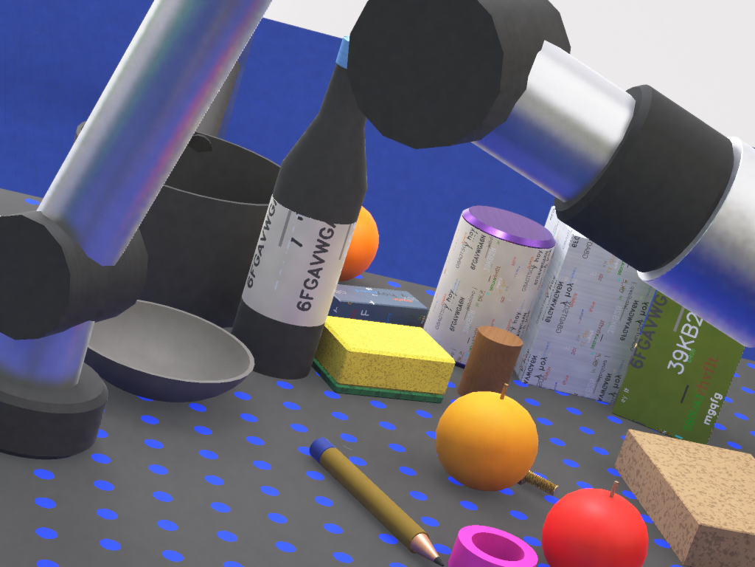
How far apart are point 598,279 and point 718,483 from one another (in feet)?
0.682

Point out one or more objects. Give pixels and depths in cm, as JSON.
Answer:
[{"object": "marker", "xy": [374, 500], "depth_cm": 108.9}, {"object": "bottle", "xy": [306, 235], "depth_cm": 122.2}]

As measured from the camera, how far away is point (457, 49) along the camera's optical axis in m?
0.729

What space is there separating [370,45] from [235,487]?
15.73 inches

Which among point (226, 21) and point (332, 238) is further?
point (332, 238)

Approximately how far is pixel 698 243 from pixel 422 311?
676 millimetres

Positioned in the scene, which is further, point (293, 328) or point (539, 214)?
point (539, 214)

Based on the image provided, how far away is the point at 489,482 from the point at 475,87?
473mm

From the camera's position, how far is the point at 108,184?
98.4 cm

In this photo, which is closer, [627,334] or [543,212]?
[627,334]

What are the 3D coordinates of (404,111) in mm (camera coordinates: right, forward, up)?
(11, 744, 69)

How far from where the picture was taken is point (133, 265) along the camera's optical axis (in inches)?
40.98

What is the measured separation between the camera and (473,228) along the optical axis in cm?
136.2

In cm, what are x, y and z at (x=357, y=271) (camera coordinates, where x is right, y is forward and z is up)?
(-1.6, 146.8, 1.0)

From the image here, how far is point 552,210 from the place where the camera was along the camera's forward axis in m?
1.418

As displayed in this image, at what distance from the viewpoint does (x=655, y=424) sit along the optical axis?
1.384 metres

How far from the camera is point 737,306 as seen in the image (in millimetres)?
774

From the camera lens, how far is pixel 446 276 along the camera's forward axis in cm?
138.5
